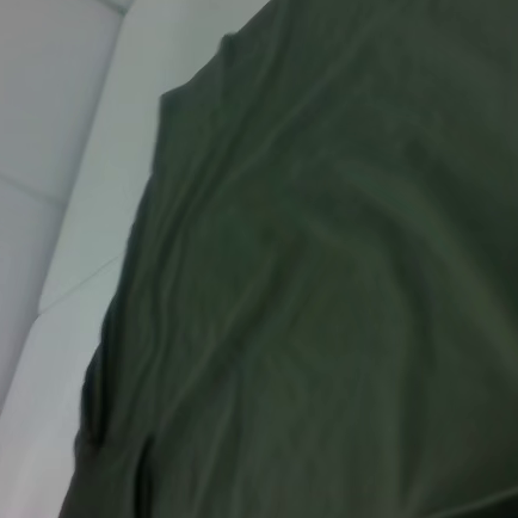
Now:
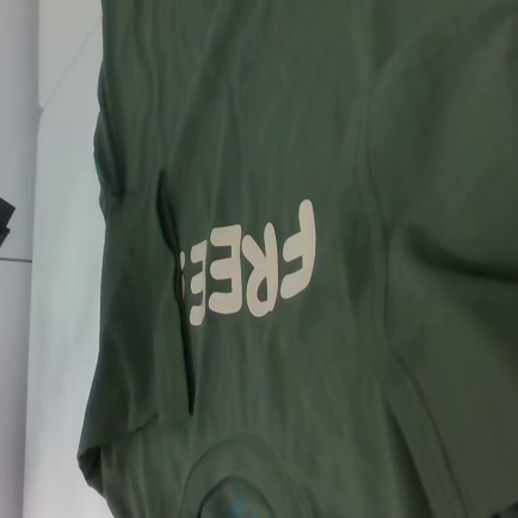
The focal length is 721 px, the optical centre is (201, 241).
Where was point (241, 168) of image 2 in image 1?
[236, 473]
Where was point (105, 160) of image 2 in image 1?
[92, 401]
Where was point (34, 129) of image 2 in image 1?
[25, 329]
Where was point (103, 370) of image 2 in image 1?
out of view
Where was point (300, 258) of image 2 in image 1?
out of view
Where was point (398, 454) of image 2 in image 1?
out of view
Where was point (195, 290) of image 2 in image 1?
out of view
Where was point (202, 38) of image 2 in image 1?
[221, 318]
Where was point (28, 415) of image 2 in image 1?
out of view
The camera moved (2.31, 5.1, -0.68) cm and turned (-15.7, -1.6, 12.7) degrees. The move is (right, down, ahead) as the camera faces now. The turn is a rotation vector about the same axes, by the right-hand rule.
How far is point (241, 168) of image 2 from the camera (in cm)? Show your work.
In image 1: (236, 473)
Lens distortion: small
Without the rotation = (236, 473) rotated by (15.7, 1.6, -12.7) degrees = (281, 255)
Parallax in y = 255 - 168 = 87 px
Pixels from centre = 255 - 241 = 14 px
Depth = (focal length * move down - pixels from centre * move ahead) / parallax = (721 * 5.1 - 14 * (-0.68)) / 87 = (3677.1 - (-9.52)) / 87 = 3686.62 / 87 = 42.4 cm
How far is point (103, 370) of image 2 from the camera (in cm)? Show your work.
In image 1: out of view, so can't triangulate
Depth ≈ 58.5 cm
